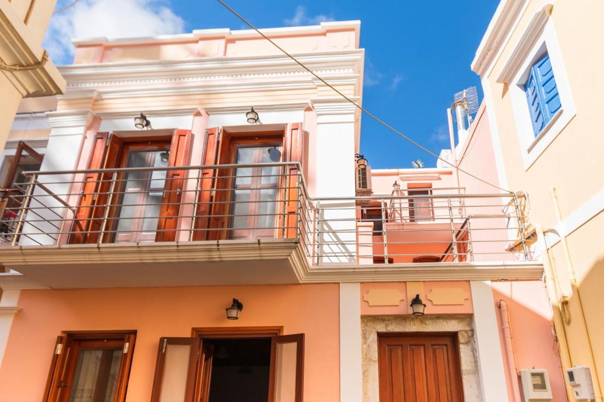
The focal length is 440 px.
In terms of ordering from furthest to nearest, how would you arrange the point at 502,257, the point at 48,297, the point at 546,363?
the point at 502,257, the point at 48,297, the point at 546,363

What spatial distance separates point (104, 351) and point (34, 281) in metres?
1.36

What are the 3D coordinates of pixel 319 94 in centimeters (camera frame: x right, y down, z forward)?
(30, -169, 716)

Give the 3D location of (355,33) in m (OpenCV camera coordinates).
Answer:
(0.91, -2.83, 7.56)

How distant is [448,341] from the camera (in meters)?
5.48

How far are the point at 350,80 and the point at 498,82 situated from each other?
2450 millimetres

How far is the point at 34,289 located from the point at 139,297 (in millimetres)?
1513

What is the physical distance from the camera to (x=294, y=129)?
690 cm

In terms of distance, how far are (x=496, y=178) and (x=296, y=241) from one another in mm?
4268

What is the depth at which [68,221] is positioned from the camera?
22.4ft

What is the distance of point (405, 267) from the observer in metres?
5.57

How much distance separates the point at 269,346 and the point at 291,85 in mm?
4418

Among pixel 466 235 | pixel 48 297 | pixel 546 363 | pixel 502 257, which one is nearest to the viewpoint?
pixel 546 363

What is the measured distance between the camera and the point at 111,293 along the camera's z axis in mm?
6132

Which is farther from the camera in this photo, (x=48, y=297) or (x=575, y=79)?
(x=48, y=297)

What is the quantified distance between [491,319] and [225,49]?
6034 millimetres

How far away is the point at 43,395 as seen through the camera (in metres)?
5.66

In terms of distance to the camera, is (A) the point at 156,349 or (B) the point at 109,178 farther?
(B) the point at 109,178

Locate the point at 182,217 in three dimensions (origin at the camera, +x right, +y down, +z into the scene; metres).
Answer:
(-1.37, 0.19, 5.26)

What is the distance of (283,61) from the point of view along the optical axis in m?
7.36

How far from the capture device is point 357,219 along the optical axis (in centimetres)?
570

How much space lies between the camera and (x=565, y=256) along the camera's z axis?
5.05 metres

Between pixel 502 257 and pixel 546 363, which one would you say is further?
pixel 502 257
